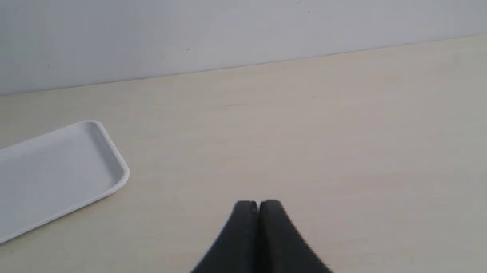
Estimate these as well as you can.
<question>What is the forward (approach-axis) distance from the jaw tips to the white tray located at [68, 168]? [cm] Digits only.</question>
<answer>34</answer>
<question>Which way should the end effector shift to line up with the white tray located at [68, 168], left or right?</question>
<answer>left</answer>
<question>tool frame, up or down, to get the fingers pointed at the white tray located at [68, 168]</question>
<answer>down</answer>
